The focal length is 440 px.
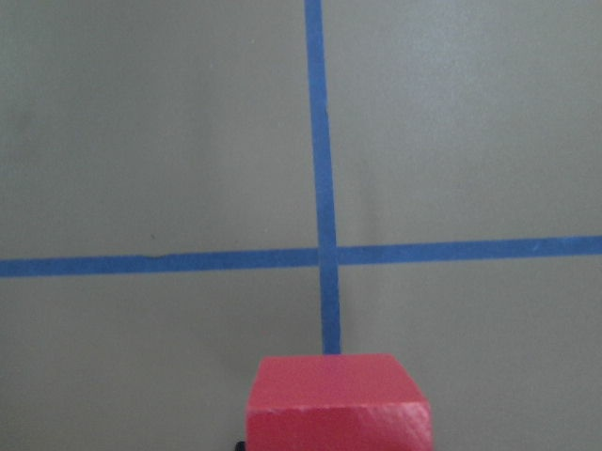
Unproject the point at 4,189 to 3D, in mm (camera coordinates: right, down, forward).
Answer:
(-173, -22, 253)

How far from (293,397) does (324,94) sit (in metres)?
0.18

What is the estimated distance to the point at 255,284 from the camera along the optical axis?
0.24 meters

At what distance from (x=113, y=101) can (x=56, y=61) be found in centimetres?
4.6

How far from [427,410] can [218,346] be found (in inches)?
5.44

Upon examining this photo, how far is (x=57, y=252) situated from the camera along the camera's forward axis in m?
0.24

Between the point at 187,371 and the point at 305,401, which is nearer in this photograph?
the point at 305,401

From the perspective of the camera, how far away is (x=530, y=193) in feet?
0.77

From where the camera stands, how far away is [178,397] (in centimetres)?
22.9

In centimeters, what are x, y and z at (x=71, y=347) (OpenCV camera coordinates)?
(-12.4, 6.5, 23.7)

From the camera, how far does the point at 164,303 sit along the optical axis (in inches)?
9.34

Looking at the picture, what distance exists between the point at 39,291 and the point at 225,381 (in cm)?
11.6

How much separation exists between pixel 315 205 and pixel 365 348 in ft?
0.26

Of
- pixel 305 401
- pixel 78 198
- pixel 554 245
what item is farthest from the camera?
pixel 78 198

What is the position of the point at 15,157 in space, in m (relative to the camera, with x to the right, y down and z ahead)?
(-0.168, -0.041, 0.256)

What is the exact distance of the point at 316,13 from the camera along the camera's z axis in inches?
10.11

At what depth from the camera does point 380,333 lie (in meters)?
0.23

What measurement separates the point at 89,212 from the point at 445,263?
19.9 cm

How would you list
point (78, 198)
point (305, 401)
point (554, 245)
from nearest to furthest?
point (305, 401)
point (554, 245)
point (78, 198)

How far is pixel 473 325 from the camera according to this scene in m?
0.23

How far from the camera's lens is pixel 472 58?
0.25m

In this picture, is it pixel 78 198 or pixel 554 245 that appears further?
pixel 78 198
